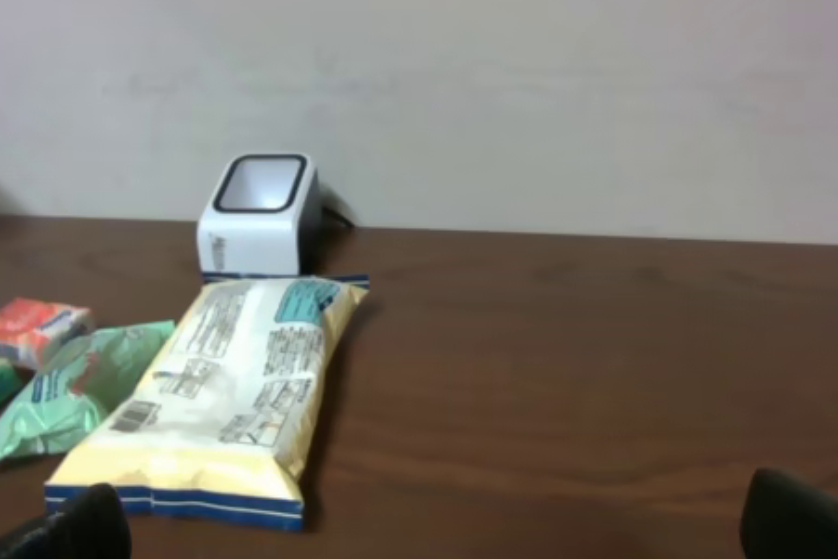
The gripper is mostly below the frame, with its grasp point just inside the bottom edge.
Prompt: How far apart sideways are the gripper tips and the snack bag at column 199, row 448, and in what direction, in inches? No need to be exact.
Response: Probably 4 in to the left.

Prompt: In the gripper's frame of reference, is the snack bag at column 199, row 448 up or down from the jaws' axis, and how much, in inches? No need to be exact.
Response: The gripper should go 5 in down.

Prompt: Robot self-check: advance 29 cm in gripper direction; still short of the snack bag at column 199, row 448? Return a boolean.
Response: False

